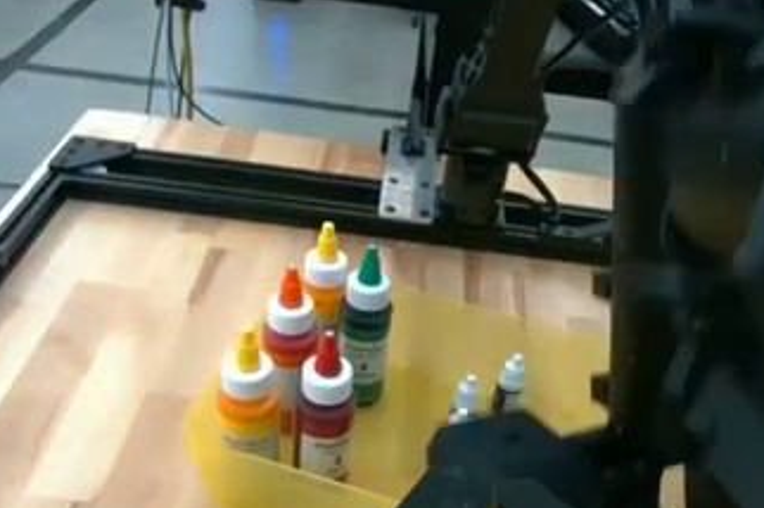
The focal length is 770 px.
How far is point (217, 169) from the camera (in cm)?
72.8
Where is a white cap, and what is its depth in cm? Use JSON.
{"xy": [513, 373], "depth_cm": 53.1}
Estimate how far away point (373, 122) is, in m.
2.772
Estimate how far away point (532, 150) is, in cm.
63.9
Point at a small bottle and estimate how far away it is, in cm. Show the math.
Position in the image: (245, 399)
Endpoints: (243, 331), (250, 452)
Span in pixels = √((250 − 243)² + (452 − 331)²) = 121 px
Real span ≈ 7.0 cm
Depth = focal length × real span ÷ span in pixels = 770 × 7.0 ÷ 121 = 44.5 cm
